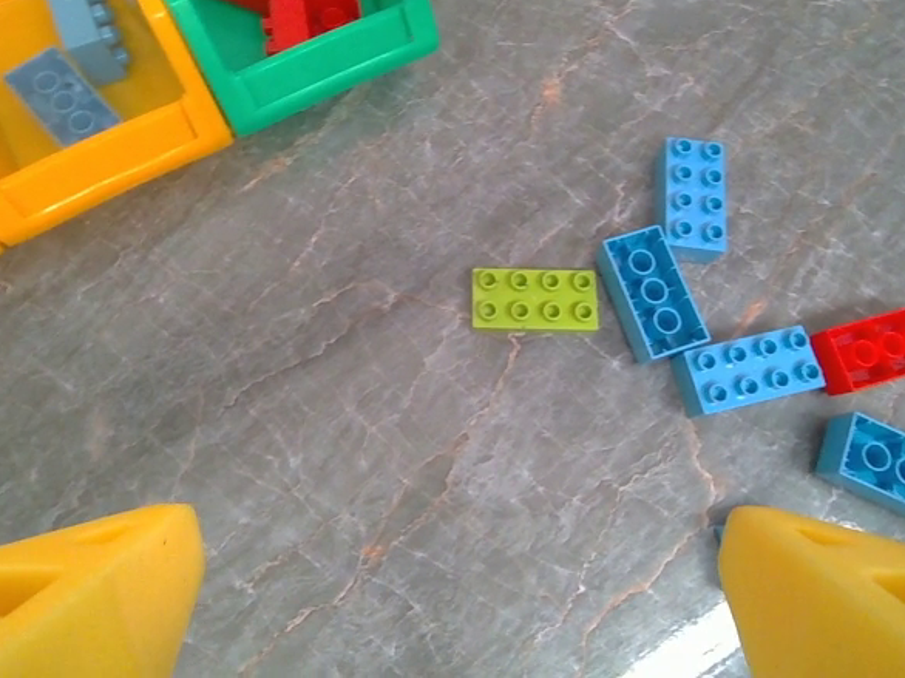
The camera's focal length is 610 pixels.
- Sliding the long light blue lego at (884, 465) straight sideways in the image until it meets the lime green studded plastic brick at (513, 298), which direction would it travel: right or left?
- Left.
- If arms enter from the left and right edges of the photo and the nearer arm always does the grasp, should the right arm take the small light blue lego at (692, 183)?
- Yes.
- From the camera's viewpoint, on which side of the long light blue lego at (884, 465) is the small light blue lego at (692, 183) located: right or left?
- Left.
